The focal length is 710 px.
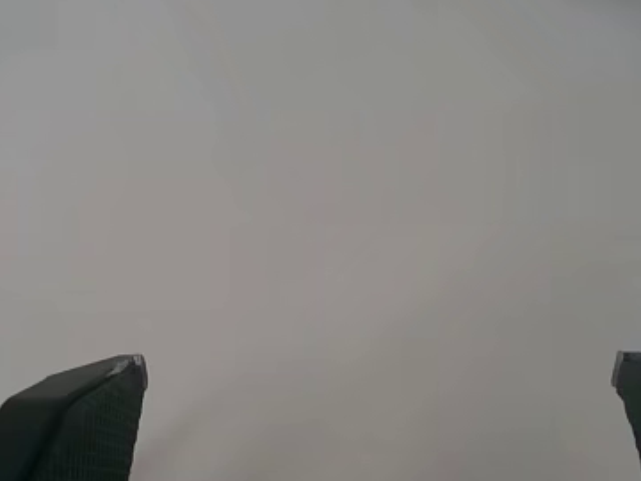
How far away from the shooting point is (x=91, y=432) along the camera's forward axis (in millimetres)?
79

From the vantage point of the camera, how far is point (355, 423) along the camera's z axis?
0.475ft

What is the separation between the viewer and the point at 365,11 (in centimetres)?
27.9

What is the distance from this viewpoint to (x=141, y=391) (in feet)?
0.327

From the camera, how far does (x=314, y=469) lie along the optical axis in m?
0.136

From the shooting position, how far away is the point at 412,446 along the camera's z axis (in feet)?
0.460

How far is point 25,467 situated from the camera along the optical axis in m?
0.065

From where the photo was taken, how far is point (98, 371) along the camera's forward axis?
89 mm
